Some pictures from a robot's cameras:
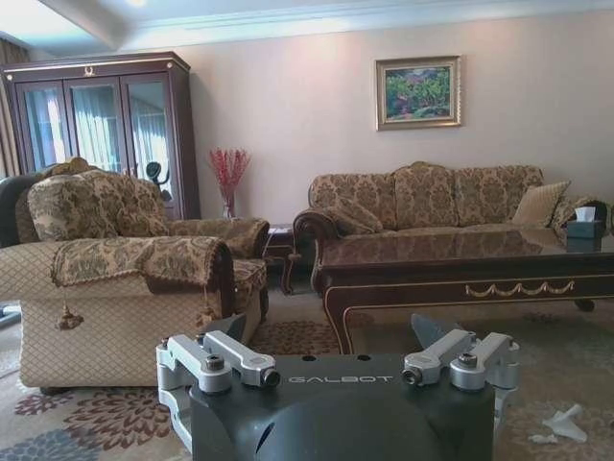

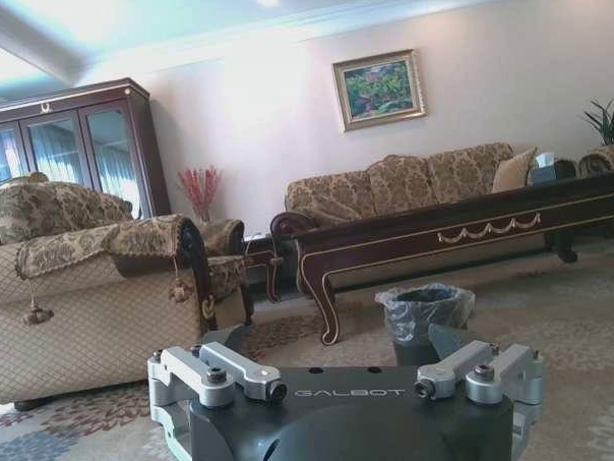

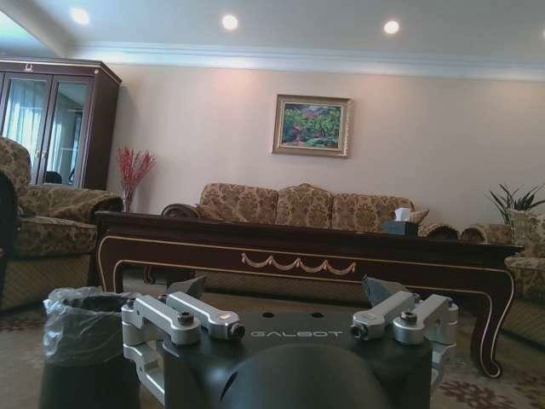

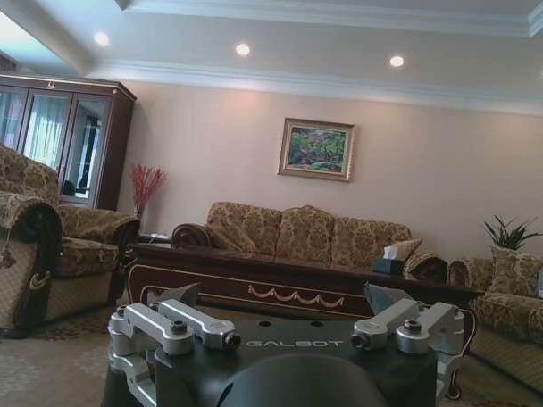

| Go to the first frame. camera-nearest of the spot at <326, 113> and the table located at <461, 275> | The table located at <461, 275> |
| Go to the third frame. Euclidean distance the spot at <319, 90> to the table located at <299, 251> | 270 centimeters |
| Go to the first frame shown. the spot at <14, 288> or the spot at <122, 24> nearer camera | The spot at <14, 288> |
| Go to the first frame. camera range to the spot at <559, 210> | 279 centimeters |
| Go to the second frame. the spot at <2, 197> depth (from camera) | 161 centimeters |
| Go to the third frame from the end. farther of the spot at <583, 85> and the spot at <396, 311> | The spot at <583, 85> |
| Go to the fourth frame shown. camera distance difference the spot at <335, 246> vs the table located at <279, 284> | 177 centimeters |
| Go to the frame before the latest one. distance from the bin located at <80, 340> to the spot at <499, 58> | 433 centimeters |
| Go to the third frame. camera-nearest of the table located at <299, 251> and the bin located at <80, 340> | The bin |
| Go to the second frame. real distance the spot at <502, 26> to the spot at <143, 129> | 347 centimeters |
